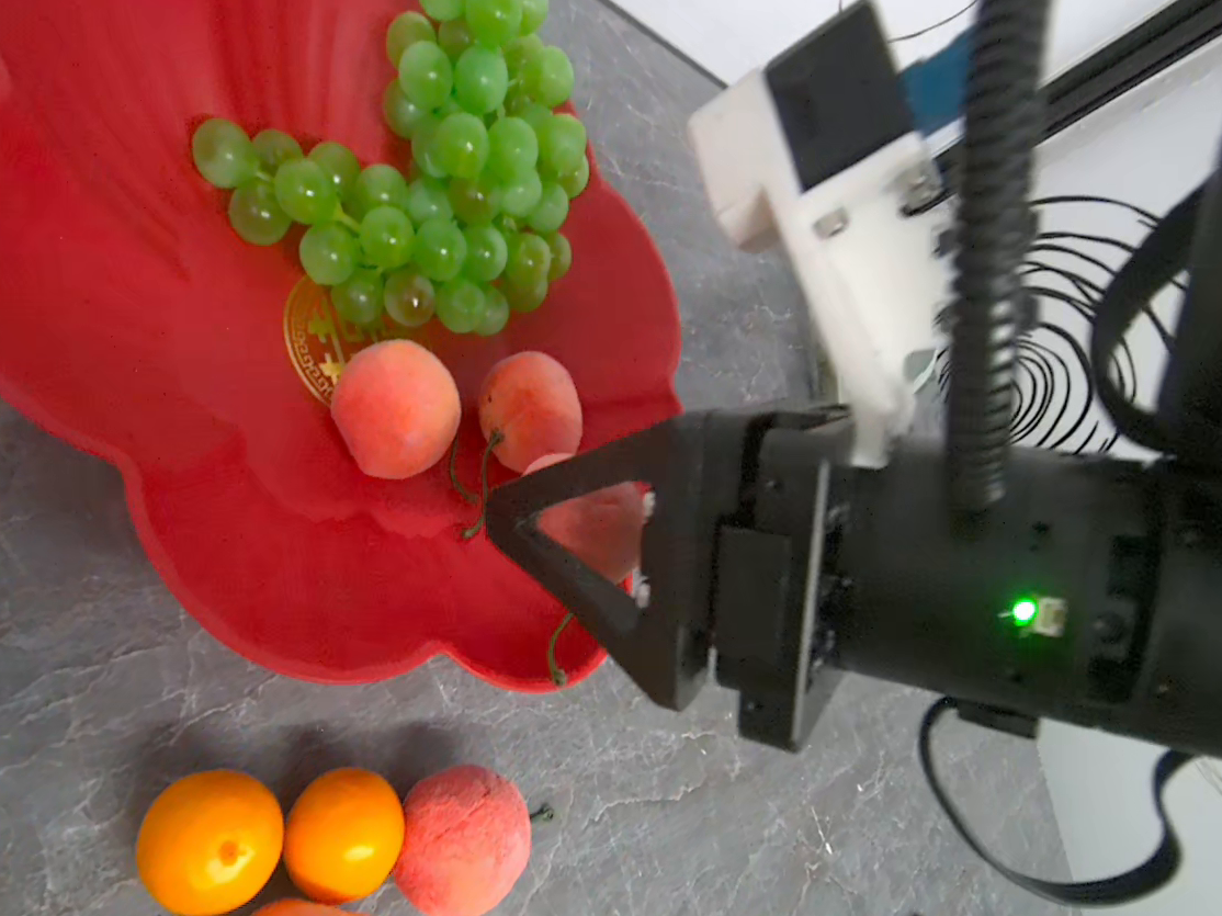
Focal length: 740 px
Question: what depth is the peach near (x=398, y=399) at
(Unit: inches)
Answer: approx. 9.0 inches

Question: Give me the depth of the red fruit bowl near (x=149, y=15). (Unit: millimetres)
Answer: approx. 210 millimetres

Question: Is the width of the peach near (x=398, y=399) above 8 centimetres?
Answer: no

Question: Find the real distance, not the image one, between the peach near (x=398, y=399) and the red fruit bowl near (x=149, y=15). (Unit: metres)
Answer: approx. 0.122 metres

